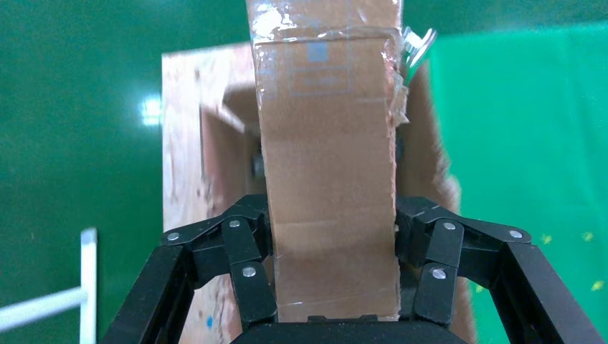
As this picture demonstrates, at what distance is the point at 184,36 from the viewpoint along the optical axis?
0.610 metres

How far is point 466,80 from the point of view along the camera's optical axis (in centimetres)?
51.1

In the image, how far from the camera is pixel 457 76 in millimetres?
513

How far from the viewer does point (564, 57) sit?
0.496m

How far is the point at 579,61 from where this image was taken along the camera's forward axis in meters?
0.493

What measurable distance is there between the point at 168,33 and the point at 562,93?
2.326 ft

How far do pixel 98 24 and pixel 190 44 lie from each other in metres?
0.205

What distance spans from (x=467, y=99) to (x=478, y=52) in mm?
80

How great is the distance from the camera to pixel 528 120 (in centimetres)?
49.8

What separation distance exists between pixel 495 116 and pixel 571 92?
0.120 m

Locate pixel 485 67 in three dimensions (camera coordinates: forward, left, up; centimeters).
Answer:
(50.8, -29.6, 17.8)

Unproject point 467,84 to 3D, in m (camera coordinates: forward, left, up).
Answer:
(0.511, -0.268, 0.151)

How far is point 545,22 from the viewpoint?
52.9cm

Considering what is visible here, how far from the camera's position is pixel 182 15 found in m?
0.611

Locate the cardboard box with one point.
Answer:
(330, 186)
